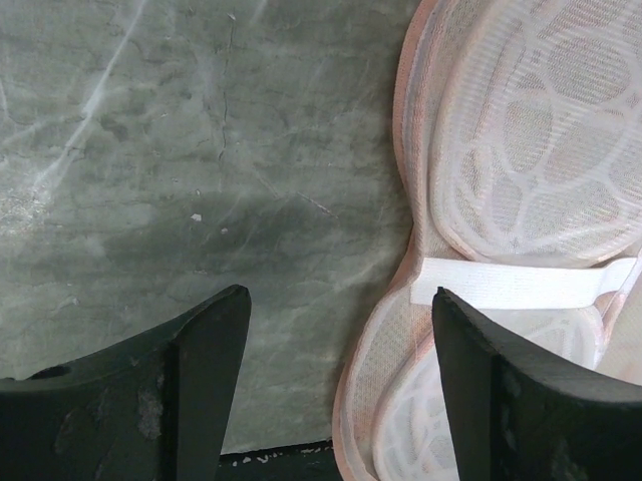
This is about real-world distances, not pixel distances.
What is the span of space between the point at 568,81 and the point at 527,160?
37mm

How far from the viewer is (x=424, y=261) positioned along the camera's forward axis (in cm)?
18.6

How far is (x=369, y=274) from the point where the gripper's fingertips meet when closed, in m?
0.051

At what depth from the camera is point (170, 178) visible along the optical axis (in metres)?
0.153

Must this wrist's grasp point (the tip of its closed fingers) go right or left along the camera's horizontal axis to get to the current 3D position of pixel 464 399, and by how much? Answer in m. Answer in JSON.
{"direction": "right", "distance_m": 0.028}

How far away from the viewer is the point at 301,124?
0.160 metres

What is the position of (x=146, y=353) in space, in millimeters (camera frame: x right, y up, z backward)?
(-35, -23, -90)

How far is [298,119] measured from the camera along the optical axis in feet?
0.522

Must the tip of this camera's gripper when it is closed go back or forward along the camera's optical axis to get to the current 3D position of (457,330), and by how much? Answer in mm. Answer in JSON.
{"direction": "back", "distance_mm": 41}

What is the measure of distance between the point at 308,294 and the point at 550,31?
0.486 feet

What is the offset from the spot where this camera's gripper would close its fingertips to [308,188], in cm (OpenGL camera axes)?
(-1.1, 3.9, -2.2)

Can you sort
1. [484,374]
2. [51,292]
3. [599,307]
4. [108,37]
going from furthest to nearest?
[599,307] > [51,292] > [108,37] > [484,374]

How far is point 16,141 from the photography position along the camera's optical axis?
134 mm

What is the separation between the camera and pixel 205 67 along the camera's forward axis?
143mm

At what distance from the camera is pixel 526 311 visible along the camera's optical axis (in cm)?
21.0

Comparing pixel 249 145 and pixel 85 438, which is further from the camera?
pixel 249 145

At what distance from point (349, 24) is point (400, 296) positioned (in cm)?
11.0

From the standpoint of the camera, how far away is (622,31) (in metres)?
0.172

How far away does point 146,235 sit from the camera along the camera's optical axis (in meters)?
0.157

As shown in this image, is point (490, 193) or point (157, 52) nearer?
point (157, 52)

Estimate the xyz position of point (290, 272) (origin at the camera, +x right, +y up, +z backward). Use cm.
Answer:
(-1.2, -1.3, -18.3)

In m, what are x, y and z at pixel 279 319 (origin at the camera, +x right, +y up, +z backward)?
(-0.018, -0.034, -0.190)

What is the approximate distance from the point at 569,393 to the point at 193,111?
133mm

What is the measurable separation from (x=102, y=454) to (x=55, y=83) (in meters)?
0.110

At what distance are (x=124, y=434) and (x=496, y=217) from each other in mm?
175

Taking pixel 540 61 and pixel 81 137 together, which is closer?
pixel 81 137

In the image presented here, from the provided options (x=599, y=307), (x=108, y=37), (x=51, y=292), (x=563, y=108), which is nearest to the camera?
(x=108, y=37)
